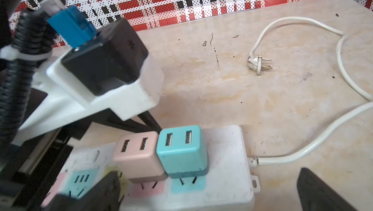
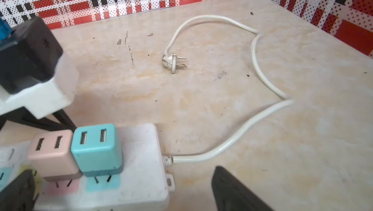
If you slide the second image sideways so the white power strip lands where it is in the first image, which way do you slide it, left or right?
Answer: right
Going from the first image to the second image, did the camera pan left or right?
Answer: right
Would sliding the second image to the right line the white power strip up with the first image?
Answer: yes
